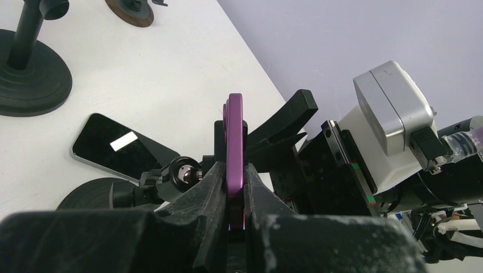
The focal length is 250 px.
How much lateral travel brings the tool tip in line with the black stand seen at 36,77, in cm? Format: JSON Positive means right. Answer: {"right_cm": -24.9}
Right or left: which way to slide the gripper toward the phone seen at 109,147? Format: JSON Answer: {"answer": "left"}
